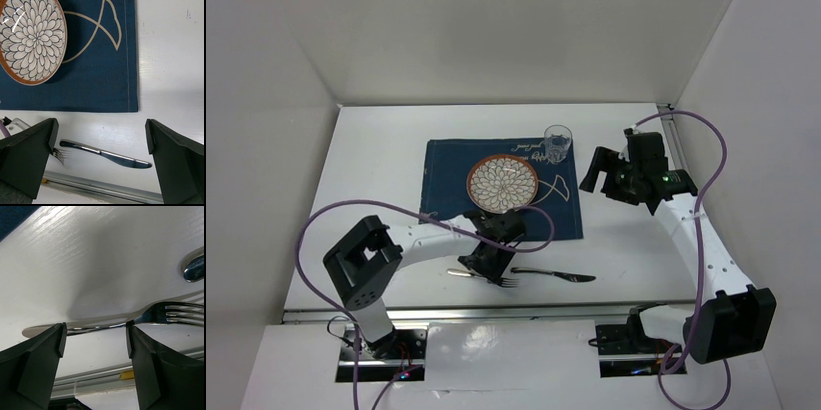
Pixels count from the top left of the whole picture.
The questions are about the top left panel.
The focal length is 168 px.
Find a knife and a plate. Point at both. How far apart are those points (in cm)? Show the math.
Knife: pixel (108, 154), depth ≈ 36.8 cm
Plate: pixel (29, 40), depth ≈ 38.0 cm
Difference across the image ≈ 31.4 cm
Depth difference = 38.0 − 36.8 = 1.2 cm
Straight-line distance = √(difference across the image² + depth difference²) = √(31.4² + 1.2²) = 31.4 cm
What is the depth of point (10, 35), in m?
0.391
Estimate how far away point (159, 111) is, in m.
0.308
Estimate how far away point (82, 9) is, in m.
0.324
